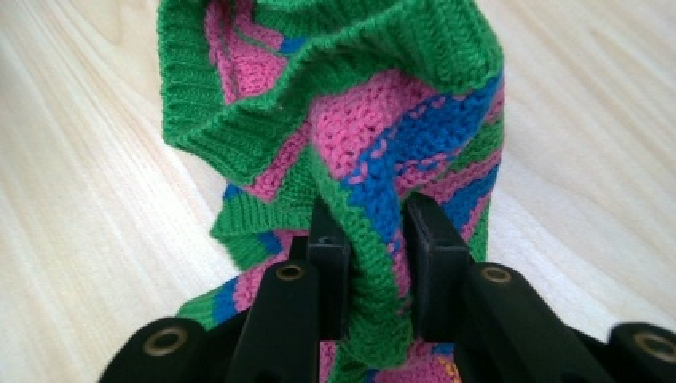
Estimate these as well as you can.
depth separation the spot at pixel (337, 222) to the spot at pixel (571, 133) ... 74 mm
the cloth at (359, 144)–the spot at pixel (393, 146) distance ... 8 mm
depth to the cloth at (359, 144) ... 75 mm
depth offset the spot at pixel (211, 99) relative to the spot at pixel (381, 335) ... 26 mm
the spot at pixel (592, 53) depth from viewpoint ... 160 mm
